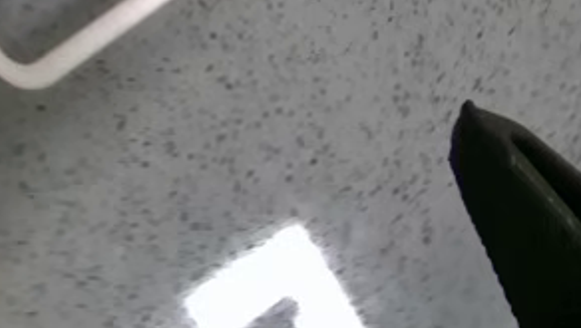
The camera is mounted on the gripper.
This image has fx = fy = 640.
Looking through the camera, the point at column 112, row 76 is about 26.4 centimeters away.
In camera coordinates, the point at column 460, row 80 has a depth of 31.9 centimeters.
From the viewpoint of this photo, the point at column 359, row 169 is 30.3 centimeters away.
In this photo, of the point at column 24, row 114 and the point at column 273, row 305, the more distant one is the point at column 273, row 305.
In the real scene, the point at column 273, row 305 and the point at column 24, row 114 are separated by 13.7 centimeters, point to point.
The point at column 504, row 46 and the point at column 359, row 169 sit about 9.3 centimeters from each other.
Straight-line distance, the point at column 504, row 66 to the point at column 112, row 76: 18.4 centimeters.
